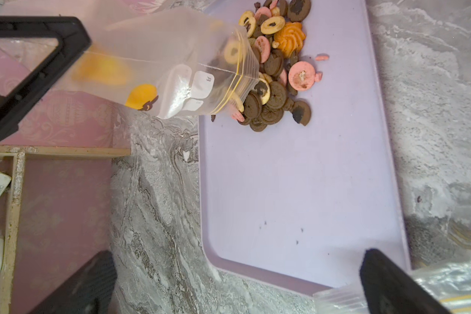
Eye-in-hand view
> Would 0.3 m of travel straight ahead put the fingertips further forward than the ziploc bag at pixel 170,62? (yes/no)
Yes
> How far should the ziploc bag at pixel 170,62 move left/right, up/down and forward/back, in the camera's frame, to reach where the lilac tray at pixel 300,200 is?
Right by 0.12 m, down by 0.13 m, forward by 0.08 m
